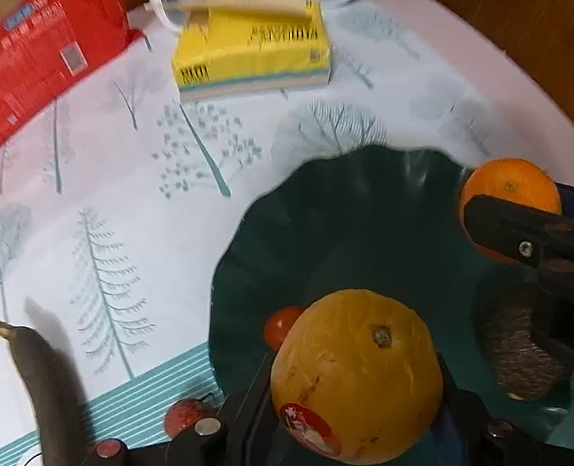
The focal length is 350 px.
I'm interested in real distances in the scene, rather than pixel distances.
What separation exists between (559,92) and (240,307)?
1763mm

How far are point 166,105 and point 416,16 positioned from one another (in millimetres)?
323

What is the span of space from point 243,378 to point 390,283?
0.347ft

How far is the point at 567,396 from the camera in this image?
146mm

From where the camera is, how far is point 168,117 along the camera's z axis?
289 millimetres

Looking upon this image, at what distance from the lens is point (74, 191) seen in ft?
0.859

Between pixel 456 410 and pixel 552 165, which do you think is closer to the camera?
pixel 456 410

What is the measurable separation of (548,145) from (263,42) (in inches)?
11.28

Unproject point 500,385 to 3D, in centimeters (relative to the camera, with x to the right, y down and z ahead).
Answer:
(12.0, 8.6, 15.6)

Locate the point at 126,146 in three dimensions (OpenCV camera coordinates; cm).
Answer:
(-14.4, -7.9, 27.8)

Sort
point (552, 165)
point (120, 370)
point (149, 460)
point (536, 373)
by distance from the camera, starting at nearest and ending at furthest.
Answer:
point (149, 460) → point (536, 373) → point (120, 370) → point (552, 165)

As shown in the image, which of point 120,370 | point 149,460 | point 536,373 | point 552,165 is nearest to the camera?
point 149,460

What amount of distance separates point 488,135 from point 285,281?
0.228 metres

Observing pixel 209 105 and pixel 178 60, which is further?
pixel 209 105

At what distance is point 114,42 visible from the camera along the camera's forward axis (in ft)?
1.083

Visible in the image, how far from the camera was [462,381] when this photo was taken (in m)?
0.177

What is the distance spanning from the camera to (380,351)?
0.077m

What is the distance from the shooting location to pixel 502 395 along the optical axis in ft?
0.548

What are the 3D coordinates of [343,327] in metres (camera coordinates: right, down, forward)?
(0.014, 0.023, 0.082)

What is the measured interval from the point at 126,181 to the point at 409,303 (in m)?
0.233

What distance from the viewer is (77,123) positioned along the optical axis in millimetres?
301

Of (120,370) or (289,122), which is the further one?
(289,122)

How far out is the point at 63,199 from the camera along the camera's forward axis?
0.259m
